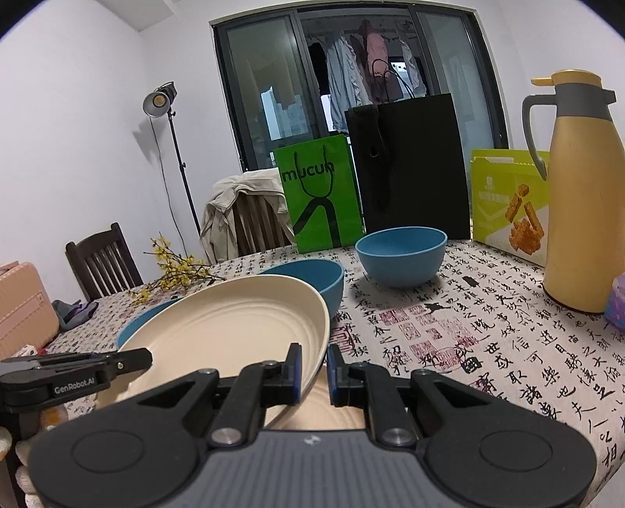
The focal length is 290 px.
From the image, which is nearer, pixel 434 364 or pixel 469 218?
pixel 434 364

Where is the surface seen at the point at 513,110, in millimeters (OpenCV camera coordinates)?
(1882, -1623, 1888)

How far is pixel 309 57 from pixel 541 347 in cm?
239.7

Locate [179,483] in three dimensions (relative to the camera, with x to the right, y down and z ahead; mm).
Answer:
(-23, 35, 37)

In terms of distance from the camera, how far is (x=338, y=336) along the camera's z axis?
38.3cm

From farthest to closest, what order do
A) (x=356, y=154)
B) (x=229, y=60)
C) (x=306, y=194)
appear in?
(x=229, y=60), (x=306, y=194), (x=356, y=154)

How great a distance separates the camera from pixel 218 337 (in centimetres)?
21.7

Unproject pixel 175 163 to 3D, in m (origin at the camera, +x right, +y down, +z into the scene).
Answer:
(-0.948, -0.821, 1.725)

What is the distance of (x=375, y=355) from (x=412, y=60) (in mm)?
3237

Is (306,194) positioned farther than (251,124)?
No

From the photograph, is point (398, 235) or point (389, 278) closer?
point (389, 278)

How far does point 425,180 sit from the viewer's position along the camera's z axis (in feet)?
1.937

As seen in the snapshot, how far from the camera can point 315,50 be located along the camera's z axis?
2.279 meters

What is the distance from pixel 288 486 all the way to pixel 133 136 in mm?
2146

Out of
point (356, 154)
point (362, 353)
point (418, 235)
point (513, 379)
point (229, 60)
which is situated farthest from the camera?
point (229, 60)

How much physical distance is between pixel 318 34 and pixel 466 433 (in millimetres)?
3212

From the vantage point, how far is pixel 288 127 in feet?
6.695

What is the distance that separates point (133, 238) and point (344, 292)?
1460 mm

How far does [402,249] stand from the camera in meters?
0.523

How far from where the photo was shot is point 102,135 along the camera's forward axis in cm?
115.7

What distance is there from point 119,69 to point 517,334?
2.390 metres

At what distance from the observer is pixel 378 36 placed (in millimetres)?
2053

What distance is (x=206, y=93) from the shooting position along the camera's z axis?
170.4 cm
